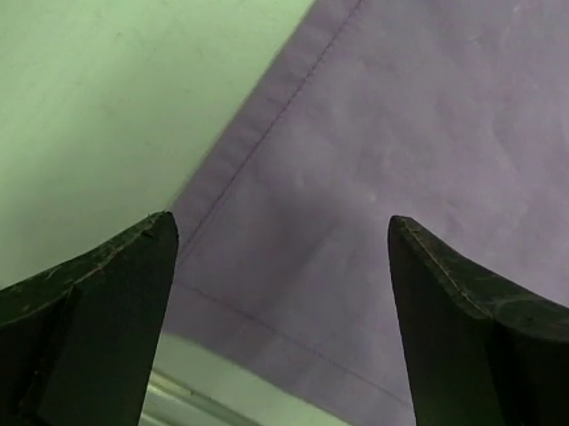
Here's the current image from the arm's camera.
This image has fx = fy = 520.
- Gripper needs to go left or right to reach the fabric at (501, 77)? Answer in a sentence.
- With the gripper as reference, the fabric sits to the right.
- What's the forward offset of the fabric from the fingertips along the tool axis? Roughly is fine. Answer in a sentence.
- Measured along the approach axis, the fingertips are short of the fabric by 5 cm.
